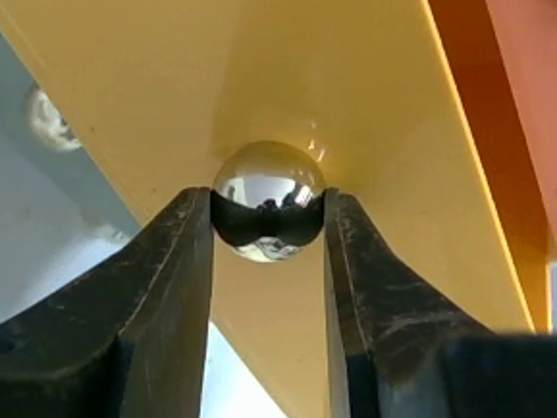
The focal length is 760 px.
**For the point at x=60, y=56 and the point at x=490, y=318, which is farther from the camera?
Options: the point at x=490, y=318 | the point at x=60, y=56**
the point at x=490, y=318

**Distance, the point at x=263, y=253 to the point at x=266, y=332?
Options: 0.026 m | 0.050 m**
0.050 m

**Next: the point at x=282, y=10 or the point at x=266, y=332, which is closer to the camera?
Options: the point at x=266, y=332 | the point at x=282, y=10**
the point at x=282, y=10

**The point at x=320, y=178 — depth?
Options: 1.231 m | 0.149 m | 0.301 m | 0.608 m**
0.149 m

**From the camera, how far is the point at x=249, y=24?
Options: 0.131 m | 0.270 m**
0.131 m

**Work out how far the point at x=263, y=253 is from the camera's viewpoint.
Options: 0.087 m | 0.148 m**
0.148 m

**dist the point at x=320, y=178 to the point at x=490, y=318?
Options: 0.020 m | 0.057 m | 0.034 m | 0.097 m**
0.057 m

